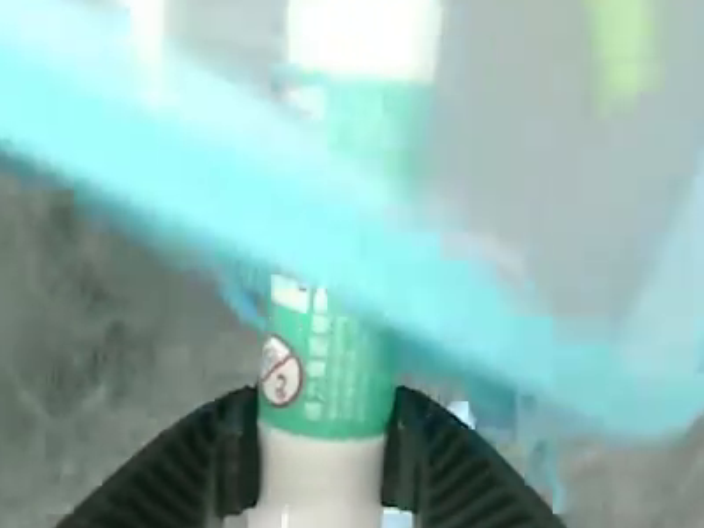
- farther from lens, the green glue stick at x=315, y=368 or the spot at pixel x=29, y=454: the spot at pixel x=29, y=454
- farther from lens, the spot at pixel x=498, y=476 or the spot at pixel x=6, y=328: the spot at pixel x=6, y=328
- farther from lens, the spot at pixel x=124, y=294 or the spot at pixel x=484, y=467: the spot at pixel x=124, y=294
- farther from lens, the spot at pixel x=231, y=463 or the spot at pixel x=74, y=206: the spot at pixel x=74, y=206
